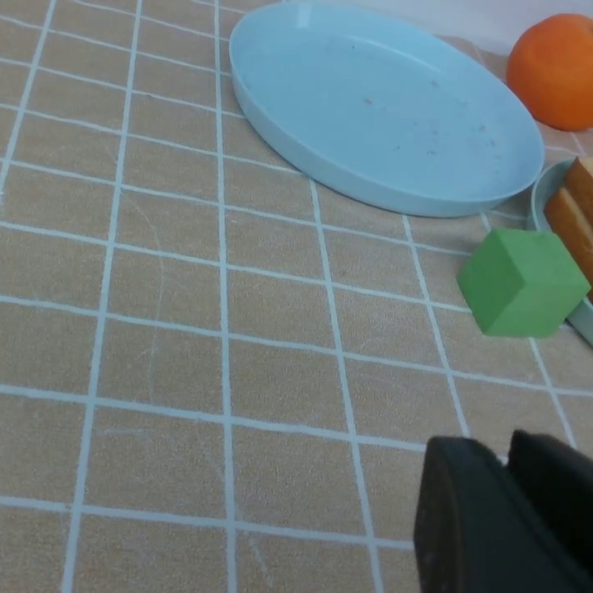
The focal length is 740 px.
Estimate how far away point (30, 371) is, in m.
0.250
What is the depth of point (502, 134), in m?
0.440
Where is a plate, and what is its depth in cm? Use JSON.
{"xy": [380, 109], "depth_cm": 43.4}
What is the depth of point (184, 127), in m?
0.374
